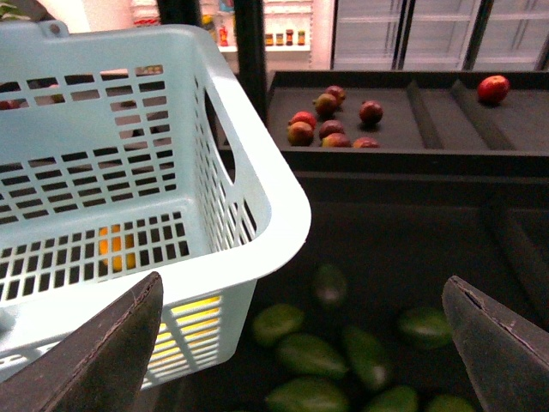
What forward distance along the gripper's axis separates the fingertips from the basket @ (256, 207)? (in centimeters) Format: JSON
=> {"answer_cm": 8.2}
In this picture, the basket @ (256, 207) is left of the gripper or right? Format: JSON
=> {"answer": "left"}
